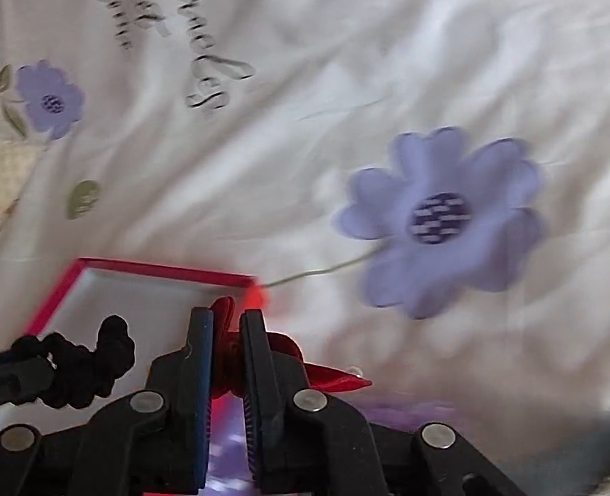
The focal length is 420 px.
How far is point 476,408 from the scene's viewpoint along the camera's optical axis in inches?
8.48

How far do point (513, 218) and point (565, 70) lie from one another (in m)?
0.15

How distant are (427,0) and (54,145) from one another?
53.1 centimetres

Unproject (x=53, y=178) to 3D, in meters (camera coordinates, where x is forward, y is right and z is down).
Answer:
(0.491, -0.336, -0.090)

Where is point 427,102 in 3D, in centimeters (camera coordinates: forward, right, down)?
(33.6, 10.8, -12.0)

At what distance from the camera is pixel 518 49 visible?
304 mm

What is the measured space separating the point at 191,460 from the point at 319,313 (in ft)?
0.78

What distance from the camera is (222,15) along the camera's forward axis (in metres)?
0.37

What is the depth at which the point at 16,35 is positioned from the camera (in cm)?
43.5

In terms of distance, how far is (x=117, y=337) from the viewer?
19.9 centimetres

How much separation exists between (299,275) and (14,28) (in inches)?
20.56

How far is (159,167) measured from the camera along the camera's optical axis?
1.372ft

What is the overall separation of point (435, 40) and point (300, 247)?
216 millimetres

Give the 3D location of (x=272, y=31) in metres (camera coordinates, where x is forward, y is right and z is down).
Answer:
(0.368, -0.025, -0.207)

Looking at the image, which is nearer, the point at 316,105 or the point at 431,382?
the point at 431,382

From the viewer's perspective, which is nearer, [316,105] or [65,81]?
[316,105]

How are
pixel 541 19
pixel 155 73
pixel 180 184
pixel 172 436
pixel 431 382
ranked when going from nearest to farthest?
pixel 172 436 < pixel 431 382 < pixel 541 19 < pixel 180 184 < pixel 155 73

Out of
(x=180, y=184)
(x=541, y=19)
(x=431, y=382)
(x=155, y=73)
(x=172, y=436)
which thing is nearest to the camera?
(x=172, y=436)

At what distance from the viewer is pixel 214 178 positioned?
382 mm

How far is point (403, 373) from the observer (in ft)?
0.83

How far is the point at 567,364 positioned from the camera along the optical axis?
0.679 ft

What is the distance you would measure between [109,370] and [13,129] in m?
0.61

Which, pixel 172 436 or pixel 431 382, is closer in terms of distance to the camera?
pixel 172 436
